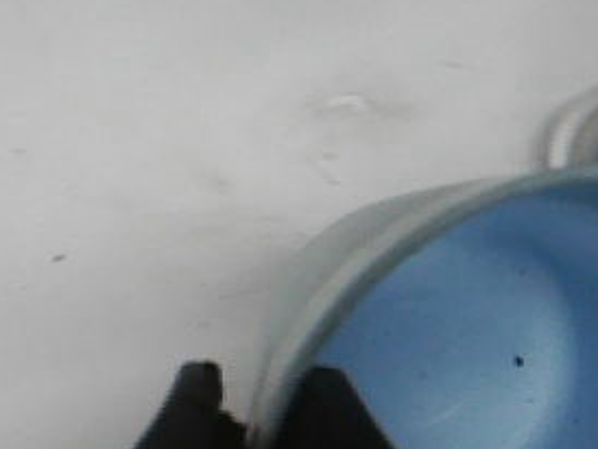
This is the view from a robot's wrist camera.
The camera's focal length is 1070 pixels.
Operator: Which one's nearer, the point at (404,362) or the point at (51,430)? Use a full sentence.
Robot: Between the point at (404,362) and the point at (51,430), the one that comes first in depth is the point at (404,362).
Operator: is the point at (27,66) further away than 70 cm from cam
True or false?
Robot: false
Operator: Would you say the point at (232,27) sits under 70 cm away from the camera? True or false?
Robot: true
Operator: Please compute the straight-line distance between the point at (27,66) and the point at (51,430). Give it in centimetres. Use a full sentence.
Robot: Between the point at (27,66) and the point at (51,430), the distance is 10.2 cm.
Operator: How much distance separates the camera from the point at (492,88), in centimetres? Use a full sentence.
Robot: Relative to the camera, the point at (492,88) sits at a depth of 30.6 cm.
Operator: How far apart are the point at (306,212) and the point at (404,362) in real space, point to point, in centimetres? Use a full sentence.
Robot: As the crow flies, the point at (306,212) to the point at (404,362) is 11.4 cm.
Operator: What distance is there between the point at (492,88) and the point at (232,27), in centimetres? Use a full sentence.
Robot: distance from the point at (492,88) to the point at (232,27) is roughly 7.6 cm
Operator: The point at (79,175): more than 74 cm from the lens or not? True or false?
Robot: false
